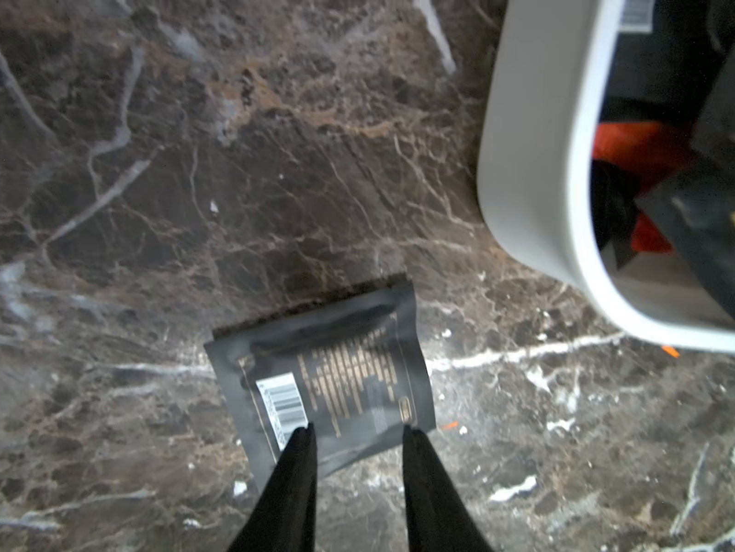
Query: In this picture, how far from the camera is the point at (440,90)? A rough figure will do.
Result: 13 cm, roughly.
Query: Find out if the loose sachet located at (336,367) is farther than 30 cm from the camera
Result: No.
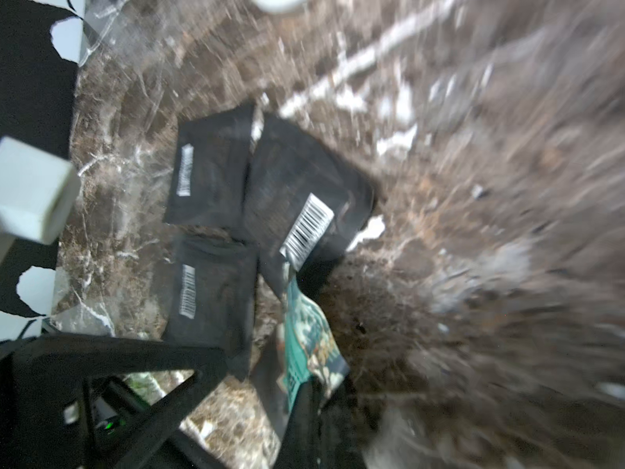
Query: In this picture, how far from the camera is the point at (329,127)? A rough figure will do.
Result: 14 cm, roughly.
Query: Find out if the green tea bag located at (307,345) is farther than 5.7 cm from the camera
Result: Yes.
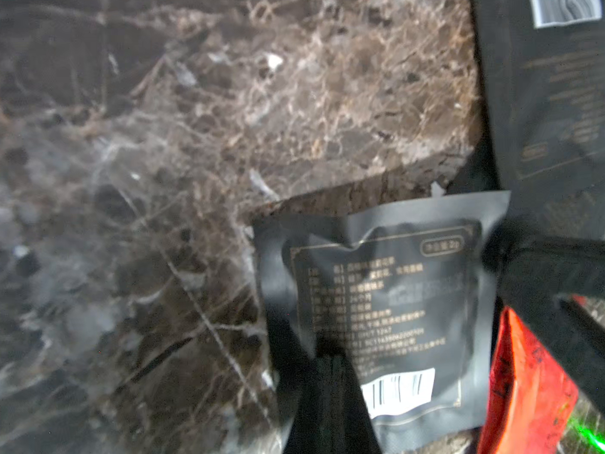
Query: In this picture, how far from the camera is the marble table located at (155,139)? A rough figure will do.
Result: 7 cm, roughly.
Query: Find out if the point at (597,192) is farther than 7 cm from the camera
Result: Yes.
